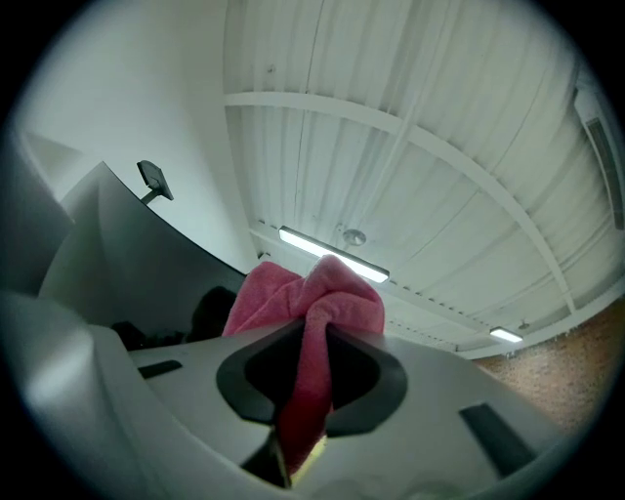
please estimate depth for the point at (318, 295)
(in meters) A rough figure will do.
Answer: 0.11
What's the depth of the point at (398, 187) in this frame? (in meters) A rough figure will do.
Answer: 1.03
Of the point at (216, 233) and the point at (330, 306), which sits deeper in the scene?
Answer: point at (216, 233)
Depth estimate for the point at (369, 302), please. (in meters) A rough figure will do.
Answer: 0.11
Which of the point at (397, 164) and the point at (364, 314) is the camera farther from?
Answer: point at (397, 164)
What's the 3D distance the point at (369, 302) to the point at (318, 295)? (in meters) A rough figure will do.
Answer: 0.04
